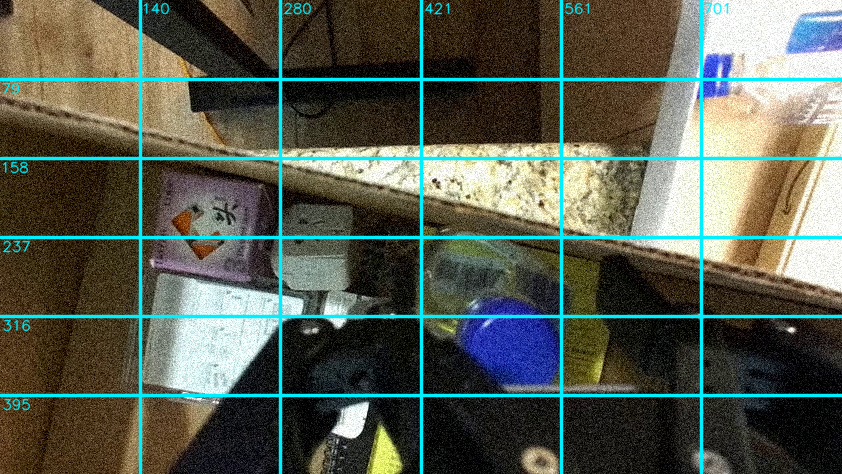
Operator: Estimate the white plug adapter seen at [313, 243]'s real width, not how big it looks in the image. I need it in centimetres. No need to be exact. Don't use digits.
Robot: five centimetres
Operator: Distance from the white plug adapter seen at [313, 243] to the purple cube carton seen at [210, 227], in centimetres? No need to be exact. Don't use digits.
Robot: six centimetres
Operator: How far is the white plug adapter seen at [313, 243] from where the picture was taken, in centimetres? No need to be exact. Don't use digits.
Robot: thirty-one centimetres
